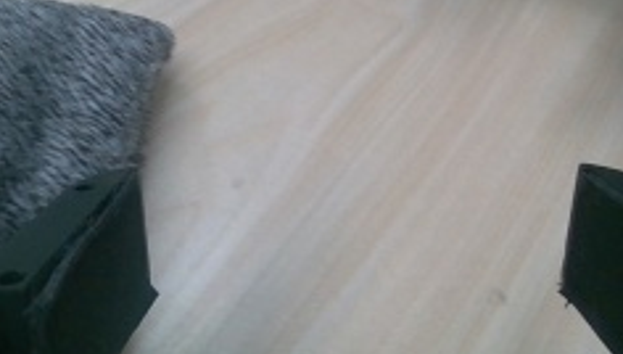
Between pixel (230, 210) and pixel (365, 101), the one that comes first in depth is pixel (230, 210).
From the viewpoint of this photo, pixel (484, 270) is 177 millimeters away.
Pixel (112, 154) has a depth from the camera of 143 millimeters.
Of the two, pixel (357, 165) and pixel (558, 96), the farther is pixel (558, 96).
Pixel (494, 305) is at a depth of 172 millimeters.
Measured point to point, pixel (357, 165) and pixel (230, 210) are 45 millimeters apart.
